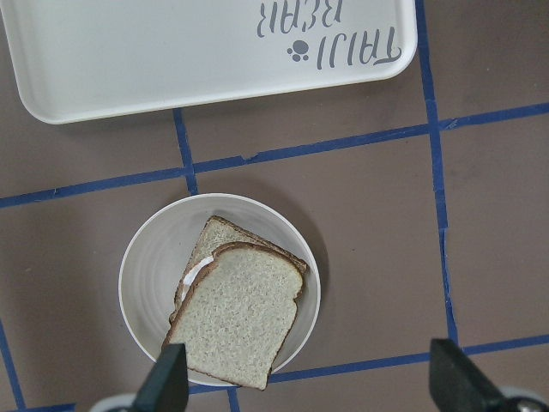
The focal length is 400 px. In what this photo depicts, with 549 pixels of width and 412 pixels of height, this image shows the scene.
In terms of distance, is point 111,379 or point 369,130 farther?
point 111,379

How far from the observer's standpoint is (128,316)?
1.309 ft

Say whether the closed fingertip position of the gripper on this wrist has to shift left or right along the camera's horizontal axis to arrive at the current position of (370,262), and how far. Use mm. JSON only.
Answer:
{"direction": "right", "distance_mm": 85}

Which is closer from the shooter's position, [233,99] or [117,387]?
[233,99]

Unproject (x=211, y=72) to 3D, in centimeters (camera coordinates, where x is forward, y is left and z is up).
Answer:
(38.4, 6.2, 12.8)

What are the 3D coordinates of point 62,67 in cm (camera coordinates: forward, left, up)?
(38.7, 20.8, 13.5)

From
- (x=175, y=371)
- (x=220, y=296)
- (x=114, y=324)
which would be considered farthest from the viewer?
(x=114, y=324)

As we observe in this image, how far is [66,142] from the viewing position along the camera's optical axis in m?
0.40

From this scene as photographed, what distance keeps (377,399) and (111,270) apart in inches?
12.53

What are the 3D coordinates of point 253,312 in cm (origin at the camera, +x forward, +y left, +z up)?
(37.7, 2.2, -10.0)

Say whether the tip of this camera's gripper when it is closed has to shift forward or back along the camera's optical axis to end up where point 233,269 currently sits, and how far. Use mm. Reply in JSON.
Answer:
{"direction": "forward", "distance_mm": 208}

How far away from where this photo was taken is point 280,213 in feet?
1.34

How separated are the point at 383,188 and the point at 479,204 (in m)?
0.10

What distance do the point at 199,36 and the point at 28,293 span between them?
322 mm

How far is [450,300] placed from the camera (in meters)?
0.42

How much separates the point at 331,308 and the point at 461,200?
0.566 feet

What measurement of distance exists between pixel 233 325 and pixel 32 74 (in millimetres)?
313

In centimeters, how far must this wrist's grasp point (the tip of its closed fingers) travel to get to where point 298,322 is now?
26.1

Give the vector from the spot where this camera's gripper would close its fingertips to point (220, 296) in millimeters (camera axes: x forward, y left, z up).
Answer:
(210, 63, -26)

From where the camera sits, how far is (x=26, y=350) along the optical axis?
0.43 meters

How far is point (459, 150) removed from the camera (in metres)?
0.39

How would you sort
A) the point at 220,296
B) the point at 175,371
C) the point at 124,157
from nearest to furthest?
the point at 175,371, the point at 220,296, the point at 124,157

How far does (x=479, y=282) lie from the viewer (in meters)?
0.41

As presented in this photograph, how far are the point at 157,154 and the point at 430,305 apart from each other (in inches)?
12.64

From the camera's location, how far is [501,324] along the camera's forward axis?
0.42m

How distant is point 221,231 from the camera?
392 mm

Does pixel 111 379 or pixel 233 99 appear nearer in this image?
pixel 233 99
